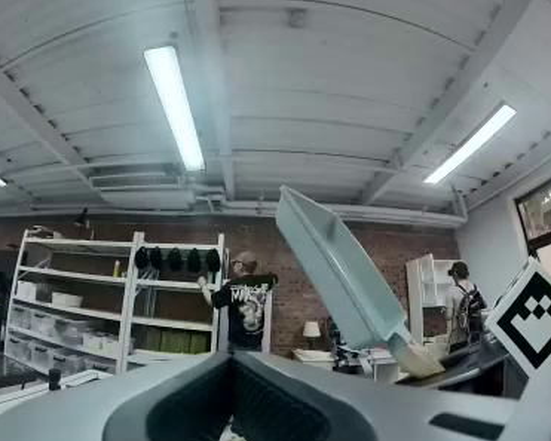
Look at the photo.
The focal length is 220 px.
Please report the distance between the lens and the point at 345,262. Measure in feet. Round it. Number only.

1

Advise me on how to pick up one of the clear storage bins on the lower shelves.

Hold it from both sides with two hands and keep it level as you slide it out.

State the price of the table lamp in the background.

Can't tell from the photo.

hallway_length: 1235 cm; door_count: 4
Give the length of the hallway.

1235 cm

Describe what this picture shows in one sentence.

A wide-angle view of a workshop-like room with a brick wall, white shelves and two people, with a pale green scoop-like container with a wooden end held up in front of the camera.

